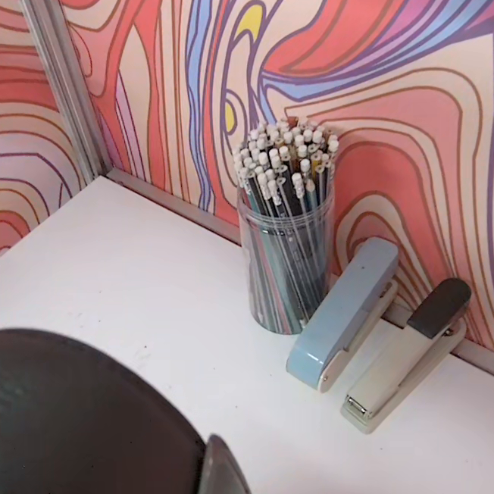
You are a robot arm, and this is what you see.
Roughly how long would you say the blue stapler at pixel x=337, y=329 is? A rough figure will do.
Answer:
154 millimeters
What depth does the camera see the pencil cup at? A rough figure will do.
Answer:
447 millimeters
What is the direct line distance between the pencil cup at pixel x=287, y=243 and the blue stapler at pixel x=337, y=329? A rough figure will do.
Answer:
90 millimeters
